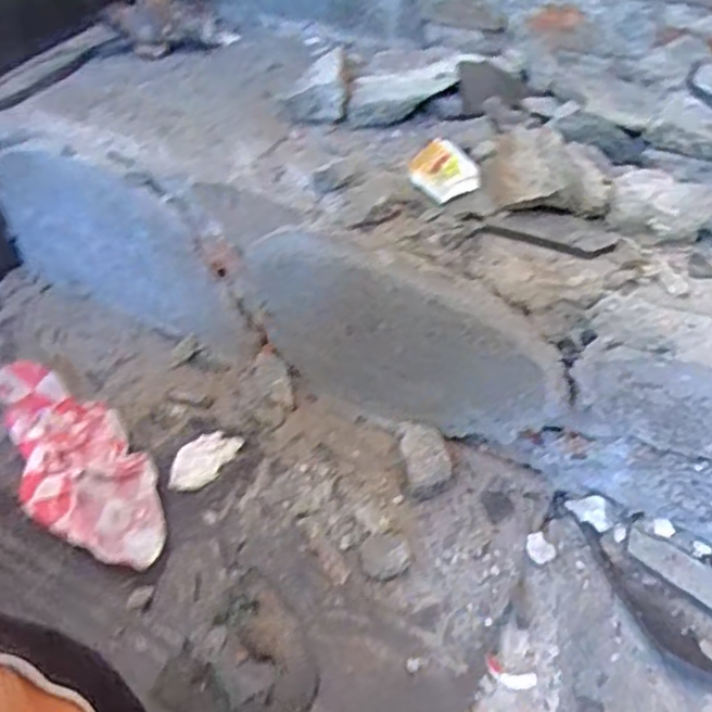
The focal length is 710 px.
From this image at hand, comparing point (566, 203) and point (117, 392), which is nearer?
point (566, 203)

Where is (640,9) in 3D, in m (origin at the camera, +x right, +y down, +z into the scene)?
(0.232, -0.283, 0.575)

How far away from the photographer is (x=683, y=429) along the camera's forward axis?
1.435 feet

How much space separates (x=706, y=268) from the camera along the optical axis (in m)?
0.447

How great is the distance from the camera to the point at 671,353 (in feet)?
1.339

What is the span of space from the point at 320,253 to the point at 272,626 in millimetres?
255

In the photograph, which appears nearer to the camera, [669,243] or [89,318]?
[669,243]

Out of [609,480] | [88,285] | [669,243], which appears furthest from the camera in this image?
[88,285]

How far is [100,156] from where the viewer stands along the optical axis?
1.954 ft

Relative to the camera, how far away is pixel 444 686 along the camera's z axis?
0.443 meters

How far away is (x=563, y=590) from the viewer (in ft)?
1.609

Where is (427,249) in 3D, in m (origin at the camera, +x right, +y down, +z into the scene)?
(0.048, -0.072, 0.475)

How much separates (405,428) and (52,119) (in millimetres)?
403

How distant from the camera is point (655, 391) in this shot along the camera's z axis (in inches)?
16.88

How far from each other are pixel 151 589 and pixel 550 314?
327 mm

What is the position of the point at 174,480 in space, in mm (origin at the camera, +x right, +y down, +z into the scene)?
(-140, 96, 545)

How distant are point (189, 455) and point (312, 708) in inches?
8.53

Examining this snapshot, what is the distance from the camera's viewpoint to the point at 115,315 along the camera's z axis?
684 mm

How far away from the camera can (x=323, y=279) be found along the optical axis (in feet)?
1.685

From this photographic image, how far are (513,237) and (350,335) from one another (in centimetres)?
14.6

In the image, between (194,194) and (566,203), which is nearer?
(566,203)

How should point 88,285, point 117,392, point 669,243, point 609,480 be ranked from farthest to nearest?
1. point 88,285
2. point 117,392
3. point 609,480
4. point 669,243

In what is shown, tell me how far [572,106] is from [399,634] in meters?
0.396
